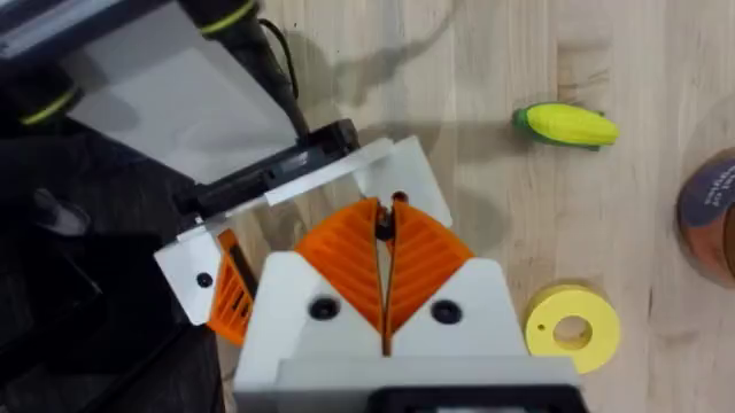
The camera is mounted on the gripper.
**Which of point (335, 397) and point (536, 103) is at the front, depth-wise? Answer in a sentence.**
That's point (335, 397).

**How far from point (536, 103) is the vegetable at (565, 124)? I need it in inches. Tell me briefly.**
Roughly 1.2 in.

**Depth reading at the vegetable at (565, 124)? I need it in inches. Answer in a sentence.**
That's 14.4 in.

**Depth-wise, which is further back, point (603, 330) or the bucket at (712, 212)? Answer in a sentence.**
Point (603, 330) sits farther back.

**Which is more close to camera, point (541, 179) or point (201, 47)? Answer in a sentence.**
I'd say point (201, 47).

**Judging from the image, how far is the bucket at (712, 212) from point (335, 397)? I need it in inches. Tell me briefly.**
About 14.7 in, straight-line.

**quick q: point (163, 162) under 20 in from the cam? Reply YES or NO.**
YES

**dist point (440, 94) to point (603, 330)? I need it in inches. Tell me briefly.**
Close to 10.9 in.

